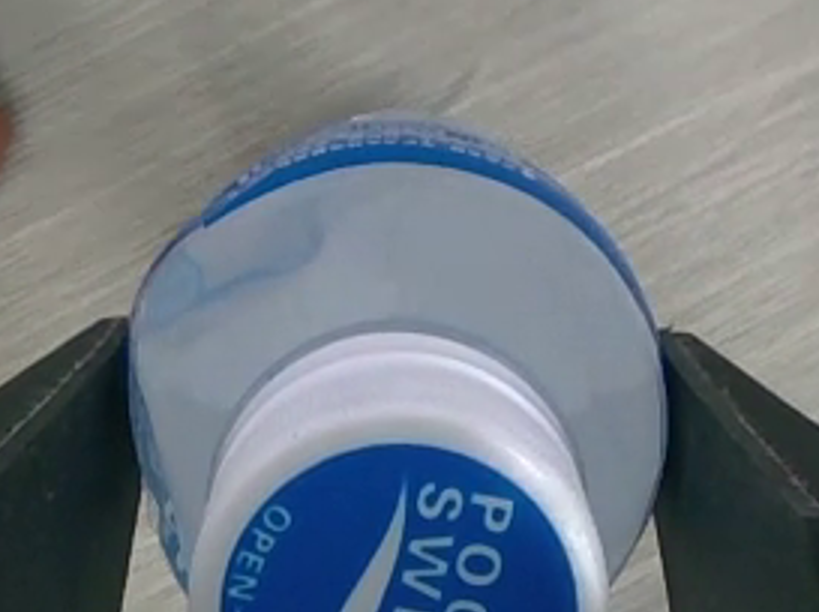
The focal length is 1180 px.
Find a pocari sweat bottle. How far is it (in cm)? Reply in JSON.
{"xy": [400, 379], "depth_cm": 10.3}
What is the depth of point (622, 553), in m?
0.125
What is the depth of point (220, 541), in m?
0.101
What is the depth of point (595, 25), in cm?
30.2
